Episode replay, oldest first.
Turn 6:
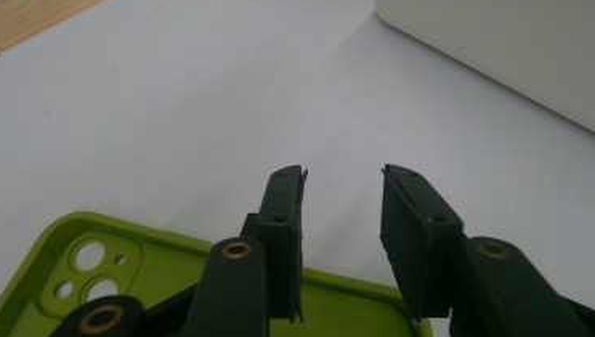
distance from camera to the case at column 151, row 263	0.141 meters
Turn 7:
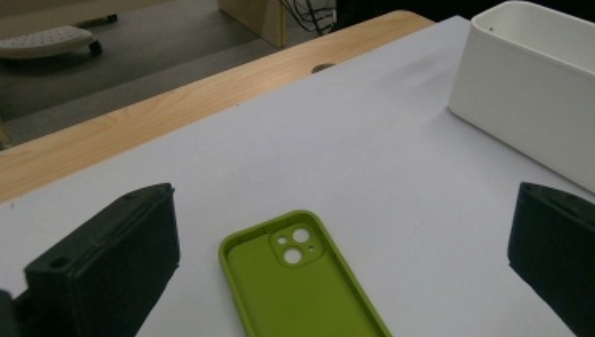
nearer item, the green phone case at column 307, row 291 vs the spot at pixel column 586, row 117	The green phone case at column 307, row 291
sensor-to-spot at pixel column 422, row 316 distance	0.218 meters
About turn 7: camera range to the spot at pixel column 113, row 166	0.305 meters
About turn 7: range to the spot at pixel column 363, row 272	0.239 meters
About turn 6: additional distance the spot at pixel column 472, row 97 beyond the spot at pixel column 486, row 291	0.128 meters
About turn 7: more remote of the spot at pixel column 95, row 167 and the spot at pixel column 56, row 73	The spot at pixel column 56, row 73
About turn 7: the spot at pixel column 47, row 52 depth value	1.498 meters
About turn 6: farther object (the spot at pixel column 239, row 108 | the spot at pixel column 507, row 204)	The spot at pixel column 239, row 108
